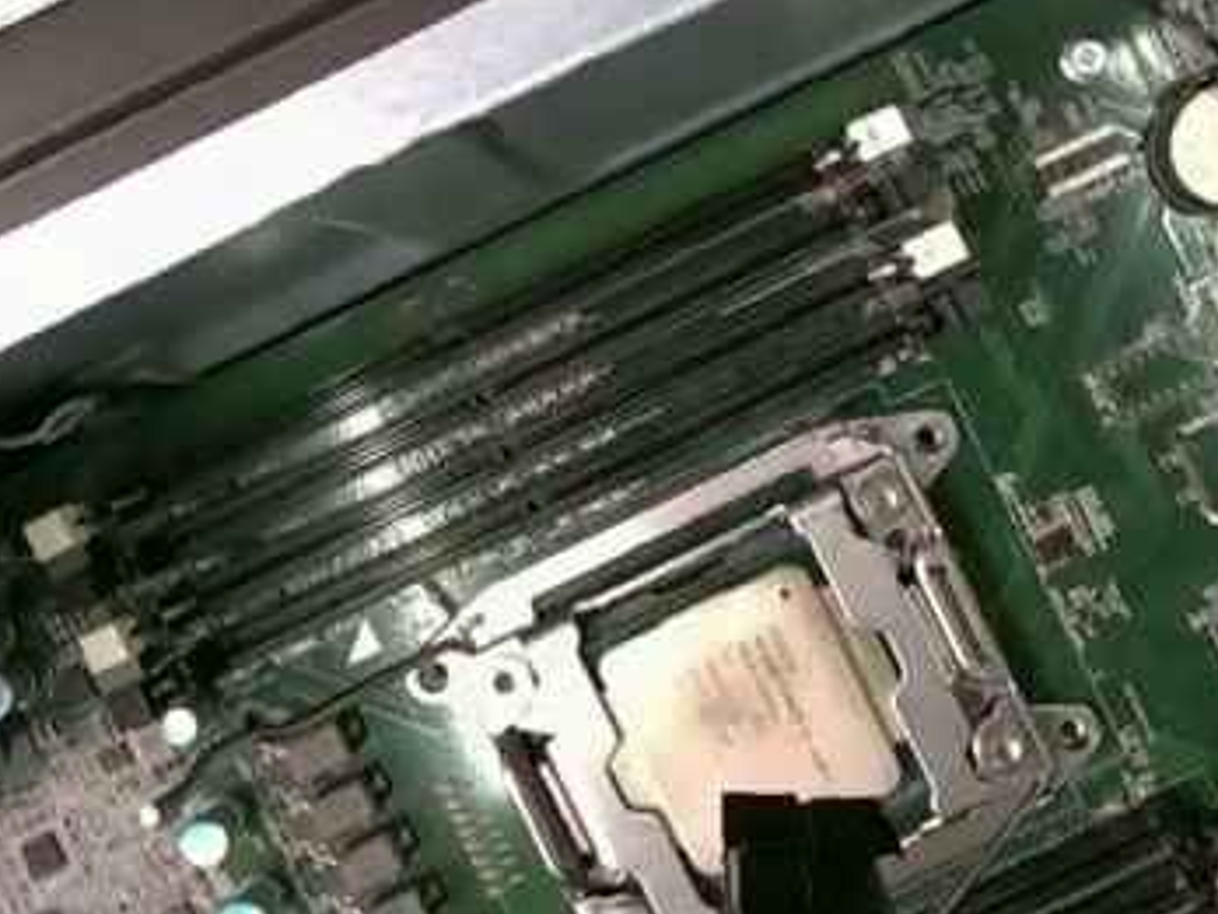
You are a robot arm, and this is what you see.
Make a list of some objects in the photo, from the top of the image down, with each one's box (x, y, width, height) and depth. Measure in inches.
1. black RAM slot: [144, 221, 717, 350], 9.3 in
2. black RAM slot: [164, 266, 704, 350], 9.3 in
3. metal CPU socket: [595, 564, 308, 311], 9.0 in

